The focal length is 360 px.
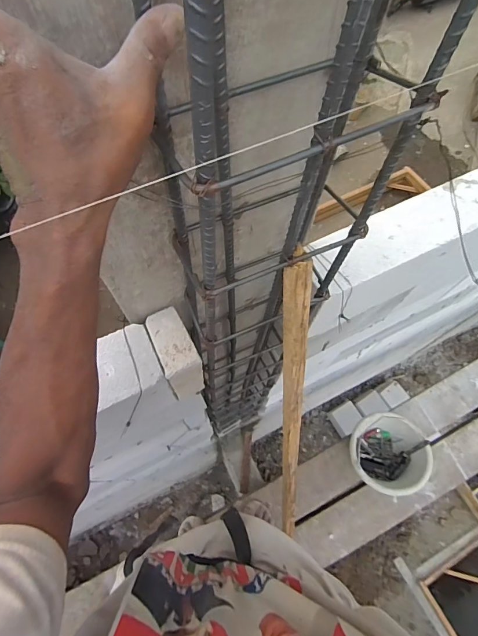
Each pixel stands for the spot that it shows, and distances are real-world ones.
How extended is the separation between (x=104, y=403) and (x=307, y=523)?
1.17m

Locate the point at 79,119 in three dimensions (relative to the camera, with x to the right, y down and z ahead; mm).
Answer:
(-83, -103, 178)

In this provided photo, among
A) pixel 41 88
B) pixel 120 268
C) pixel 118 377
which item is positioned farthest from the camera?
pixel 118 377

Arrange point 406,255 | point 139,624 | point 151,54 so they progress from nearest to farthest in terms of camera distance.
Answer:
point 151,54 < point 139,624 < point 406,255

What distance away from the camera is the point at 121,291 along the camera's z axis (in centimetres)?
47.1

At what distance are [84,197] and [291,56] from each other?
7.94 inches

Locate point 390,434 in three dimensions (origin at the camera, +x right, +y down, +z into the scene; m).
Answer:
(0.564, 0.432, 1.437)

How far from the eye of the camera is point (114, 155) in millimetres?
194

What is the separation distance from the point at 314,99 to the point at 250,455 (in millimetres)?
1542

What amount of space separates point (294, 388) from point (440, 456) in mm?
1281

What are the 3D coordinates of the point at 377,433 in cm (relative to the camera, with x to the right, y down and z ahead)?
(52.0, 43.1, 144.4)

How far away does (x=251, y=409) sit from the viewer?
1.60 meters

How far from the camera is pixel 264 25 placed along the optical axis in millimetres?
246

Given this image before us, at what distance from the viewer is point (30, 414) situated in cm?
26.9

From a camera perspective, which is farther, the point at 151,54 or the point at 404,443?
the point at 404,443

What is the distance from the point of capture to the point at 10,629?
21.7cm

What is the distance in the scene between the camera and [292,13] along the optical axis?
24.5cm

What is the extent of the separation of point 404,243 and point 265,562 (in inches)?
19.74

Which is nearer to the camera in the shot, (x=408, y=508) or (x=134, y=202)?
(x=134, y=202)

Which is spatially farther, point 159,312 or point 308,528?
point 308,528

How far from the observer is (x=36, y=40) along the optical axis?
0.514 feet

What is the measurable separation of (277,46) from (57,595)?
42.1 centimetres

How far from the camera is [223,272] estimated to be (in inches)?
20.78
